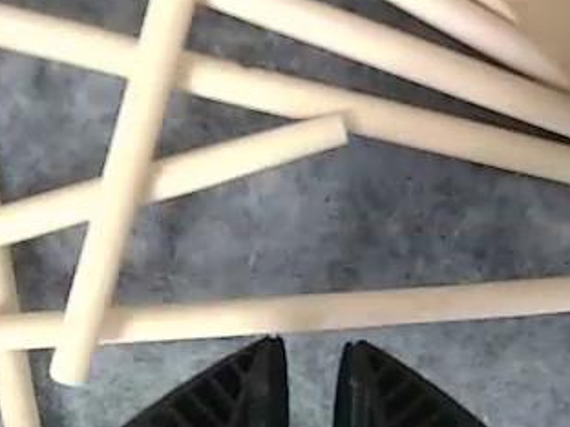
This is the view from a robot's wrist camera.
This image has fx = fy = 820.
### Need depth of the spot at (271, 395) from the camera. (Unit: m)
0.112

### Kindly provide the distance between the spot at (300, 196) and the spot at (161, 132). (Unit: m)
0.024

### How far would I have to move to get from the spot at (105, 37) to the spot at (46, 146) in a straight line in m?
0.022

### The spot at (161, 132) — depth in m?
0.132

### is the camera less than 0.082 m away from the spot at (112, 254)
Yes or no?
No.

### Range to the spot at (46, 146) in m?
0.133

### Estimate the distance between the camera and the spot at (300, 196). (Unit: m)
0.133

